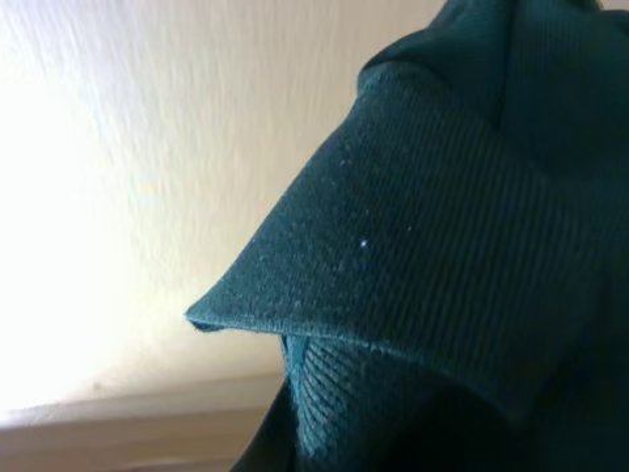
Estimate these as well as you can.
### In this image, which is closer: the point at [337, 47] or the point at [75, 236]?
The nearer one is the point at [337, 47].

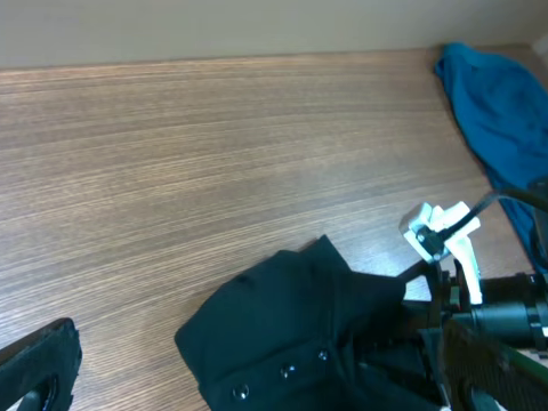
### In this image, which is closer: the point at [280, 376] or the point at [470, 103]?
The nearer one is the point at [280, 376].

